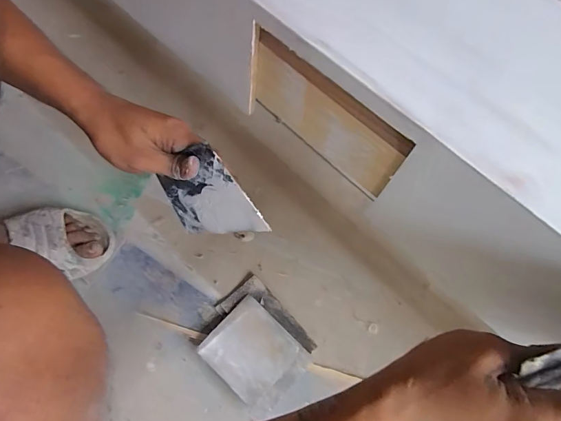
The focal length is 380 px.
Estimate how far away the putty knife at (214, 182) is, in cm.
40.5
